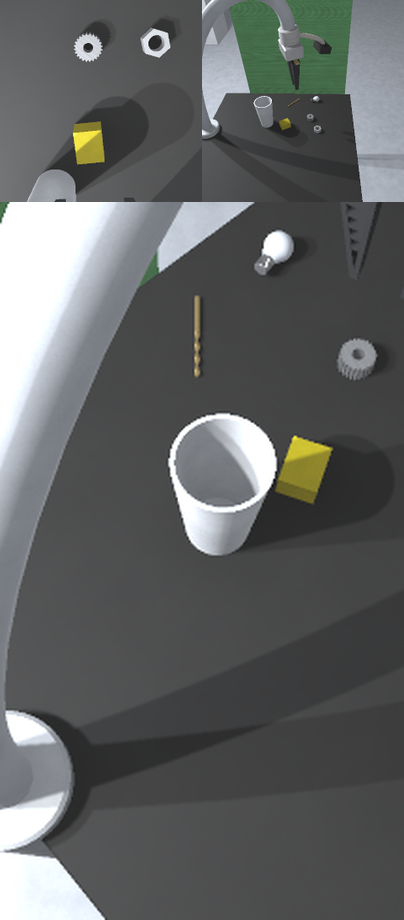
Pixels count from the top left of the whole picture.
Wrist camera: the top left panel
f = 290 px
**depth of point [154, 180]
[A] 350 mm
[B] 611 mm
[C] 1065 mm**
A

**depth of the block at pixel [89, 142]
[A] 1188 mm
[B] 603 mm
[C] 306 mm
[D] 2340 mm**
C

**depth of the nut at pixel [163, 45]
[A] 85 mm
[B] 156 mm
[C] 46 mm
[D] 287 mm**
D

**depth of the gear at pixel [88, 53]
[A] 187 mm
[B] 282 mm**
B

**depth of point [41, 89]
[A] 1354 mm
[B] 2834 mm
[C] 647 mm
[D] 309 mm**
D

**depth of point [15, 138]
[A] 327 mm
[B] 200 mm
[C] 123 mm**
A

